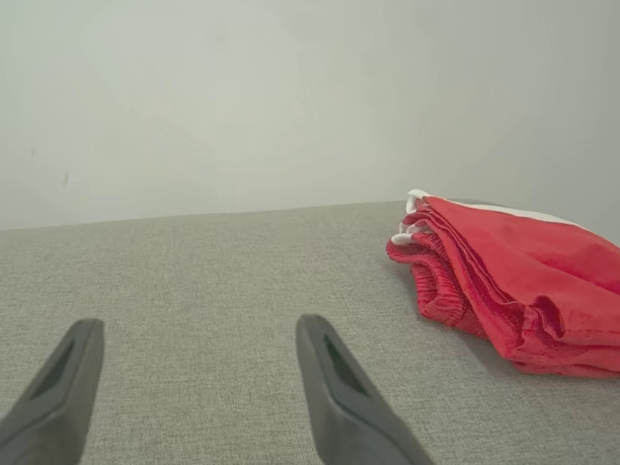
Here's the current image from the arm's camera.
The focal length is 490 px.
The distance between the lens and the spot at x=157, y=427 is 20.4 centimeters.
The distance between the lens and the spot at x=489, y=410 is 24.1 centimeters.
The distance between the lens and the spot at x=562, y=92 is 67.9 centimeters.
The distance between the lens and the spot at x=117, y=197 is 59.4 centimeters.
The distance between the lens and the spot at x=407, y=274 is 35.3 centimeters.
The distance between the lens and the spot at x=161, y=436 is 20.1 centimeters.
